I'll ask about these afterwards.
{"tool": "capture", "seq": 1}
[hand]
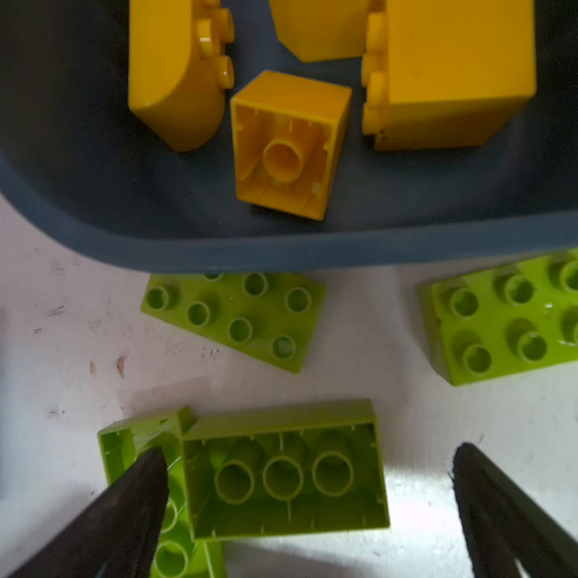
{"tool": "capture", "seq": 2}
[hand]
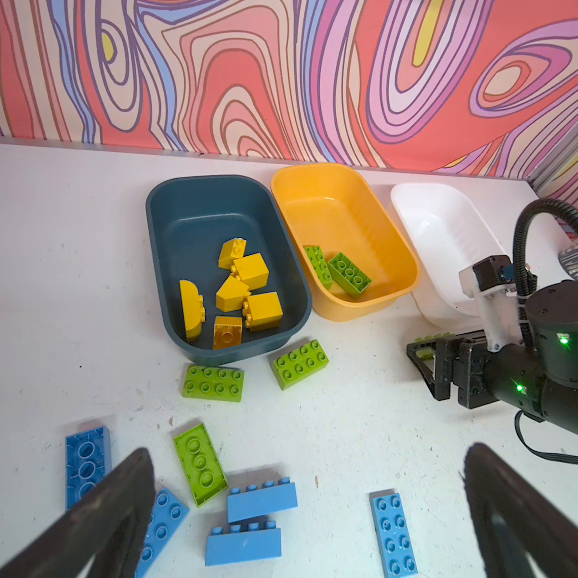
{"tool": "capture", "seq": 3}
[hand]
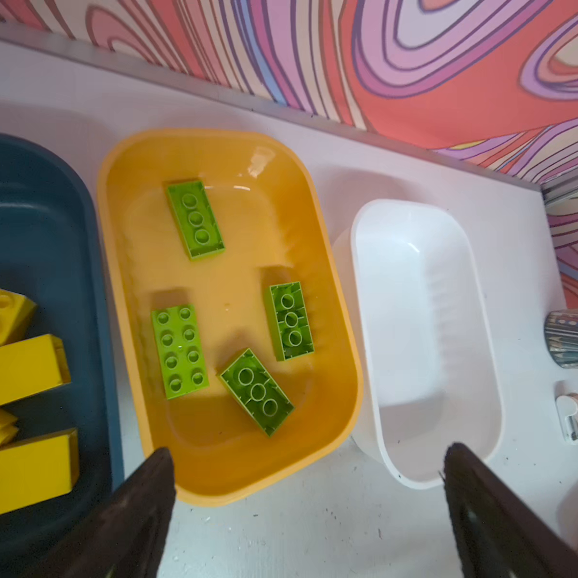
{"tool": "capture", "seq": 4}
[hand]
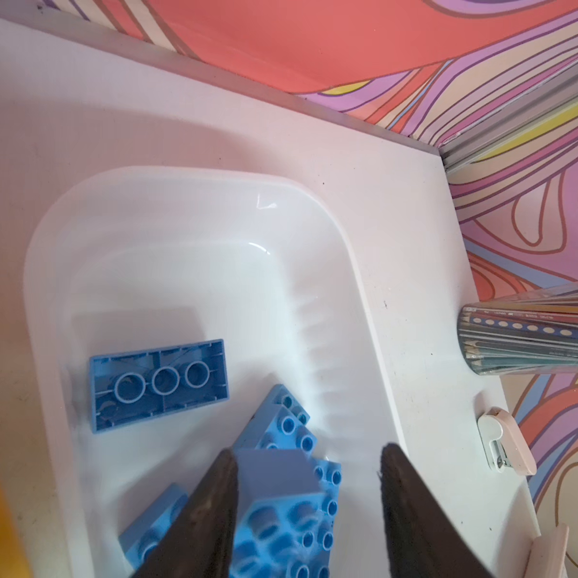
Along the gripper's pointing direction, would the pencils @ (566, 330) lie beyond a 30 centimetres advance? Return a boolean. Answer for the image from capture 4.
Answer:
False
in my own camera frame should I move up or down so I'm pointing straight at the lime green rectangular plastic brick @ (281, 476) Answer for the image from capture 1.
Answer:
Down
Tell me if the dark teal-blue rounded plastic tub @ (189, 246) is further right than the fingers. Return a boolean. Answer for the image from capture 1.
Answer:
False
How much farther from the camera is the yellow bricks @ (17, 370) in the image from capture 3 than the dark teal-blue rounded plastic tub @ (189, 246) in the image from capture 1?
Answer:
13.7 centimetres
